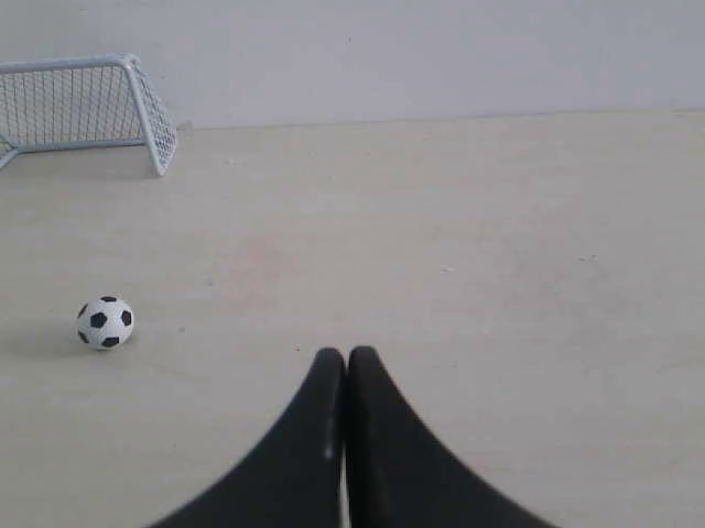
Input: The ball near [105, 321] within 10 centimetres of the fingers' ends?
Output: Nope
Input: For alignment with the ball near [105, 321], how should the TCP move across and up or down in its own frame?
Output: 15.6 centimetres left, 10.0 centimetres down
